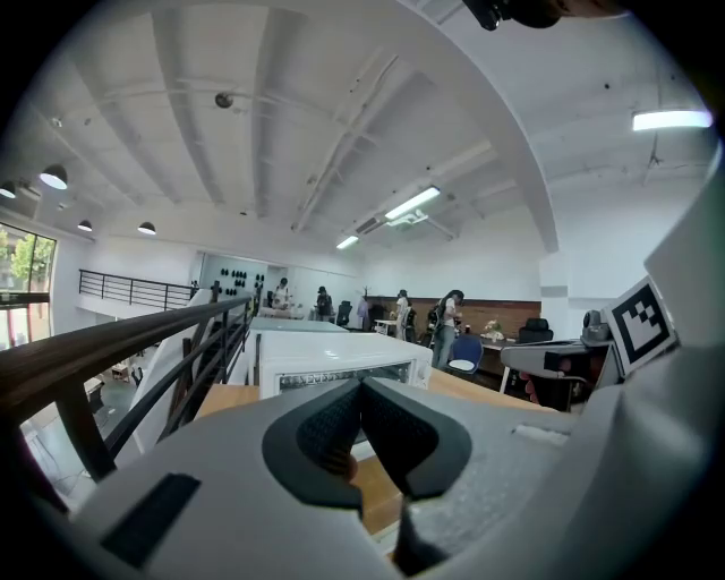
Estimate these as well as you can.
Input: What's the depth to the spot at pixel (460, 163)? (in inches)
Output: 74.6
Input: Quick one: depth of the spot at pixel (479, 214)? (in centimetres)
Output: 281.9
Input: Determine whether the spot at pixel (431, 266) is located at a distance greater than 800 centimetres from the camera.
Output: no
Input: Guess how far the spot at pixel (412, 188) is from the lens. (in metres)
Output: 2.759
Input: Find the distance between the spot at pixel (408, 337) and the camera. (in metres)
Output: 3.464
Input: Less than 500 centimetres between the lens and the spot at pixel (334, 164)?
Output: yes
